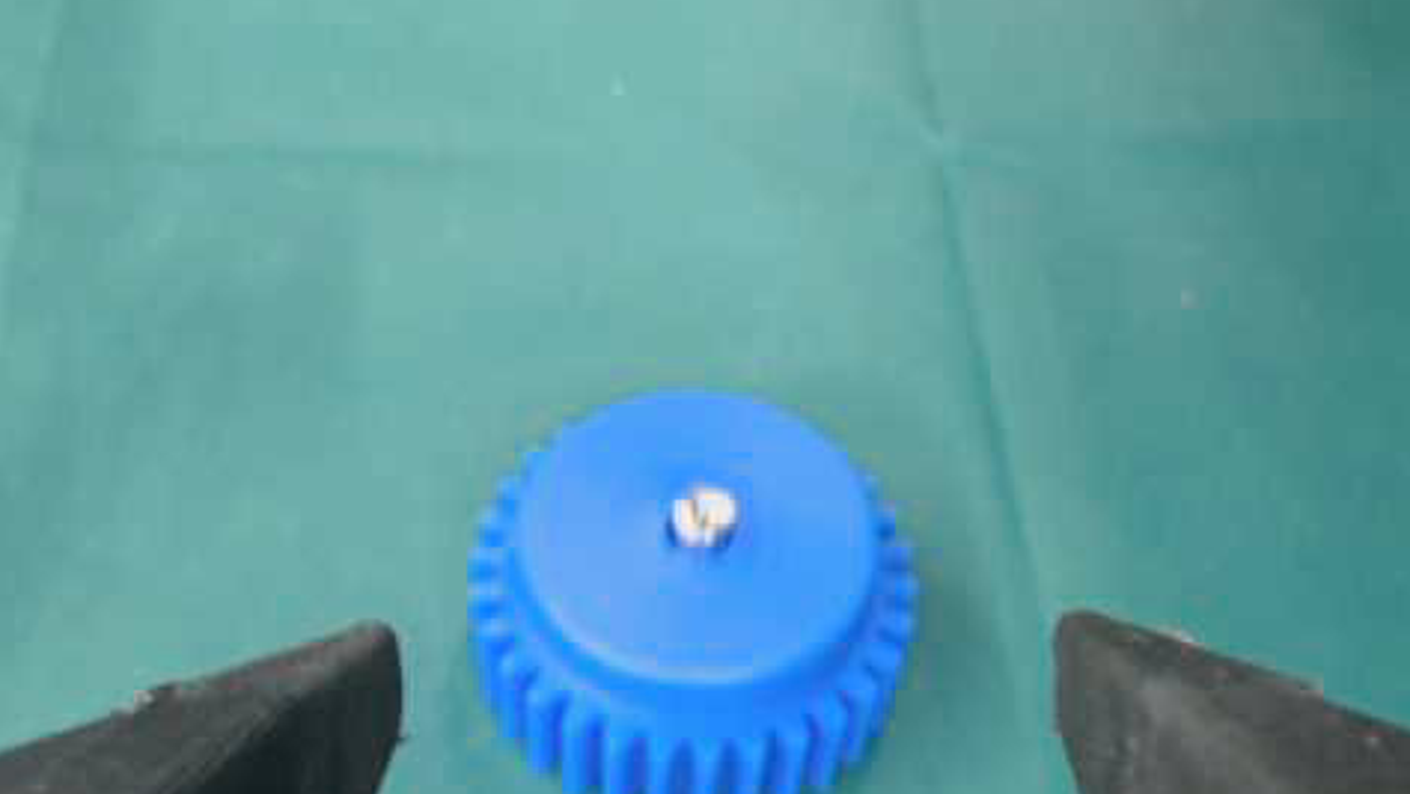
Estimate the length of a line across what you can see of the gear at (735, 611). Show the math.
Real size ≈ 8.7 cm
Endpoints: (471, 611), (914, 611)
Apparent size = 914 - 471 = 443 px
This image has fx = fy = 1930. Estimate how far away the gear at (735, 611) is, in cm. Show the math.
Distance = focal length * real size / apparent size = 1930 * 8.7 / 443 = 37.9 cm
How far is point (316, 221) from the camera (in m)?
0.46
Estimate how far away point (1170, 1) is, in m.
0.54
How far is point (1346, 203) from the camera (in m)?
0.50
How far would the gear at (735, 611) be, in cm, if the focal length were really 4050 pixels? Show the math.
Distance = focal length * real size / apparent size = 4050 * 8.7 / 443 = 79.5 cm
